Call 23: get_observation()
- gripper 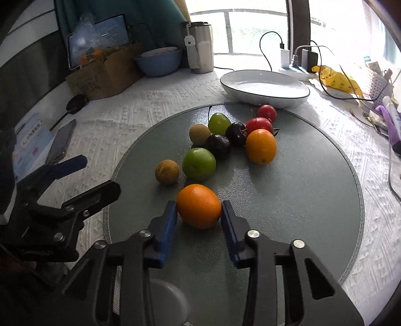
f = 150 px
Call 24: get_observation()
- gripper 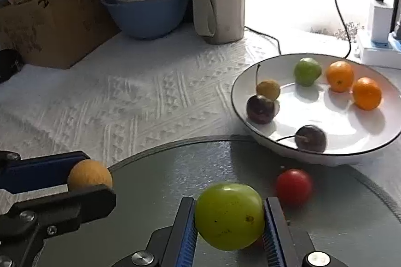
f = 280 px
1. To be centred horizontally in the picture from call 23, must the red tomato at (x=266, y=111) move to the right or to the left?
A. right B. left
B
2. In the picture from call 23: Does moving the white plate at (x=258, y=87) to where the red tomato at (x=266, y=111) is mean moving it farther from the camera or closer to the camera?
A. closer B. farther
A
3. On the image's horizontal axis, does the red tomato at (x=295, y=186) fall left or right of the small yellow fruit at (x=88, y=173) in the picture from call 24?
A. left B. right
B
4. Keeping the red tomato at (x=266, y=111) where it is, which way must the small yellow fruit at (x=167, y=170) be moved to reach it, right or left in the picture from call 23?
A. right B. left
A
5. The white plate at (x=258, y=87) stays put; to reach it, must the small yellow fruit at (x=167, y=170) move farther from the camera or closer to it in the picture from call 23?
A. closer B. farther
B
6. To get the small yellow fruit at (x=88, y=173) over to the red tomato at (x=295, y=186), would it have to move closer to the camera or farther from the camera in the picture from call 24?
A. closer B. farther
B
